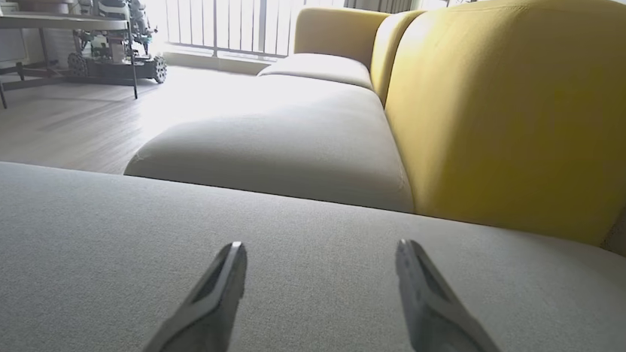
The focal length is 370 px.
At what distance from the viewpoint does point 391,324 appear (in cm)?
29.1

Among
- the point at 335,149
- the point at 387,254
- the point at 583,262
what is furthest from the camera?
the point at 335,149

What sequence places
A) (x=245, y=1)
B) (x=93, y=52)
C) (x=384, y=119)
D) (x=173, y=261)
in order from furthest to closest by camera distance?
1. (x=245, y=1)
2. (x=93, y=52)
3. (x=384, y=119)
4. (x=173, y=261)

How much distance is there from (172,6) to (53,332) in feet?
14.258

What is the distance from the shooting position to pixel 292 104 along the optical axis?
1.090 metres

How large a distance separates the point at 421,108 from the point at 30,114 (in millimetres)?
2077

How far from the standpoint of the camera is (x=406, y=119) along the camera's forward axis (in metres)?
1.001

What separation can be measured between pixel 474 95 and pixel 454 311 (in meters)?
0.583

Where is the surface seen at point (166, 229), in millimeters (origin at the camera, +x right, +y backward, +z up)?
(-154, -387, -57)

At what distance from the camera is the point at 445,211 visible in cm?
65.0

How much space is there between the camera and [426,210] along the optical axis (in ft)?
2.250

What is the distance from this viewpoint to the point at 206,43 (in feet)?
13.407

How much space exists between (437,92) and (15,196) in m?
0.698

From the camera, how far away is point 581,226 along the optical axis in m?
0.605

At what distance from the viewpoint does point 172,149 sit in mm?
720

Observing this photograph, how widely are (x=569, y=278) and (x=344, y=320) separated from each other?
0.283 meters

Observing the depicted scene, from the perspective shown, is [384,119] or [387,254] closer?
[387,254]

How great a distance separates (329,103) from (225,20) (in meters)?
3.270

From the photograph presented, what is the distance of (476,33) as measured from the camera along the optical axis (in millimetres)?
638

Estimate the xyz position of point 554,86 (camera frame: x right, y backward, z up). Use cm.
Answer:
(35.1, -54.9, 12.9)

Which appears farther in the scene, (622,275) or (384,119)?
(384,119)

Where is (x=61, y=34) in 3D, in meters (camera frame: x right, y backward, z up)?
(-1.885, -2.870, 1.054)
